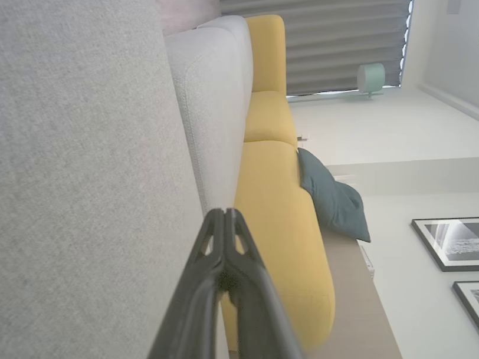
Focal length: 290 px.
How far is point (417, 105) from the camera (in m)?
2.839
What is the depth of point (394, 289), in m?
1.427
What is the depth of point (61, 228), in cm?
16.6
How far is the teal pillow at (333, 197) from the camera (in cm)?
144.1
